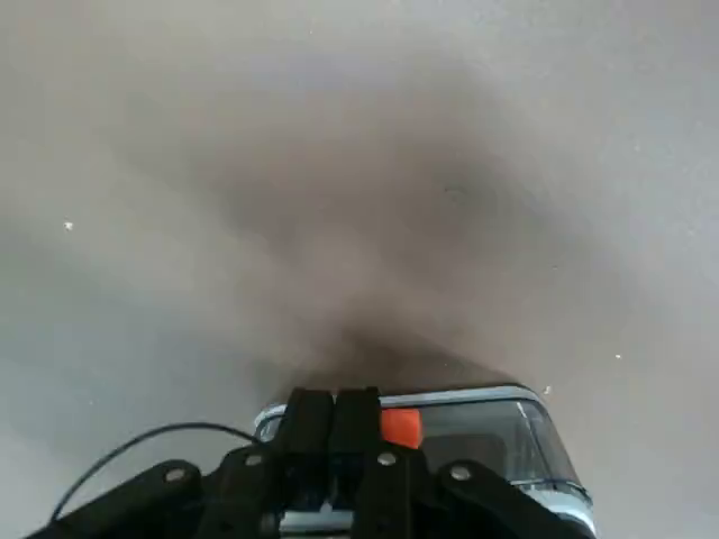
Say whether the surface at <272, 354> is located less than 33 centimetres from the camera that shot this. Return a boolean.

true

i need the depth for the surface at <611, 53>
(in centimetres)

12

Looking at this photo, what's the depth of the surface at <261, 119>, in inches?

5

